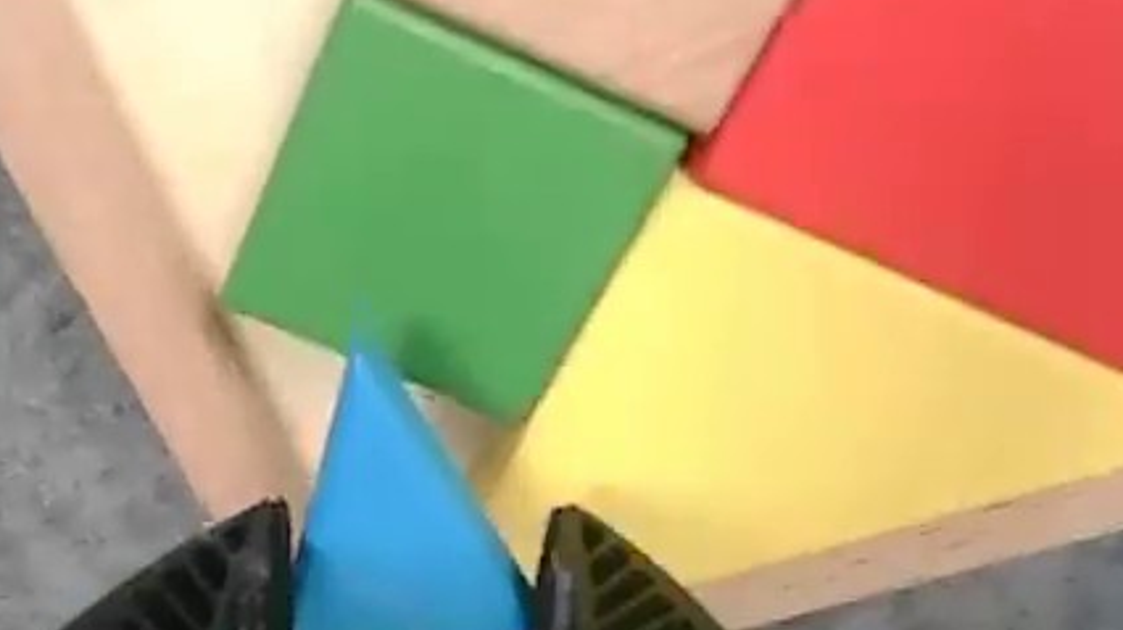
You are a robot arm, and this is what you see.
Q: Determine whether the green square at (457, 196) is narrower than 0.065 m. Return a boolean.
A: True
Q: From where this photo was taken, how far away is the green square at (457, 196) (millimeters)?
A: 116 mm.
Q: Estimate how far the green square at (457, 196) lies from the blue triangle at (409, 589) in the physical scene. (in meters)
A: 0.039 m.
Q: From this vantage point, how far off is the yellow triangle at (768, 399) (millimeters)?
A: 127 mm.
